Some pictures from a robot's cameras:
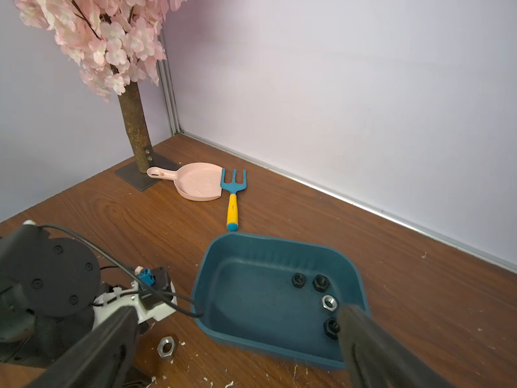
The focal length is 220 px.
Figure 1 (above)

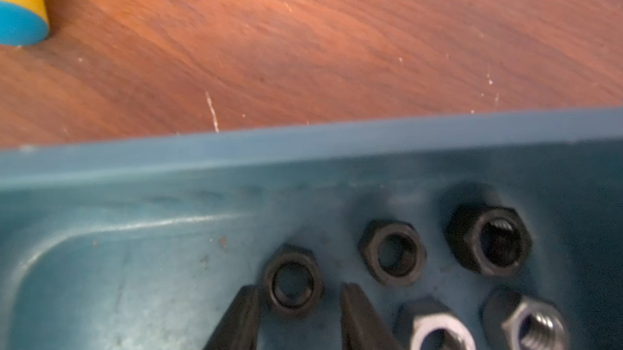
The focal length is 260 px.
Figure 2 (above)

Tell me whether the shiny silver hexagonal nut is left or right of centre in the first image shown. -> left
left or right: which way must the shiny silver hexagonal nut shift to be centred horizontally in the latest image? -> left
